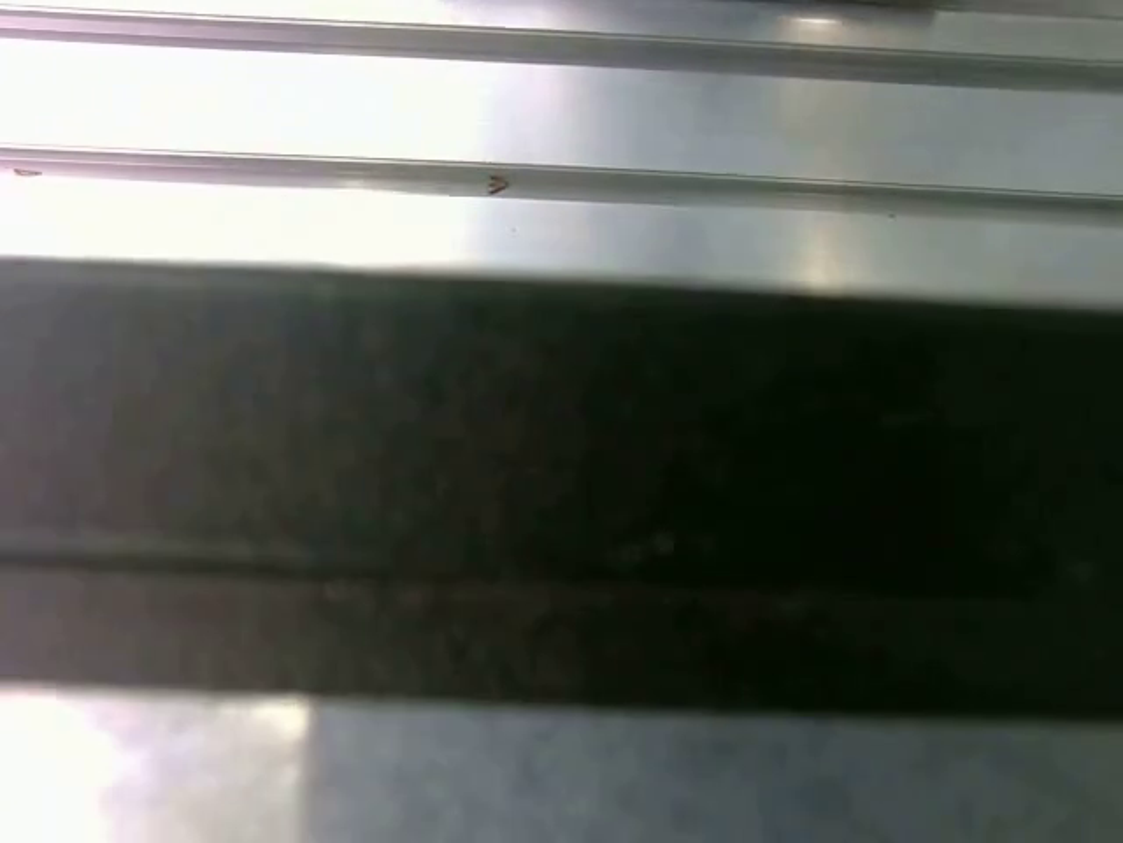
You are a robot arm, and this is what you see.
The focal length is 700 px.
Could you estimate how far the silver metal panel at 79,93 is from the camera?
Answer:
Roughly 19.3 cm
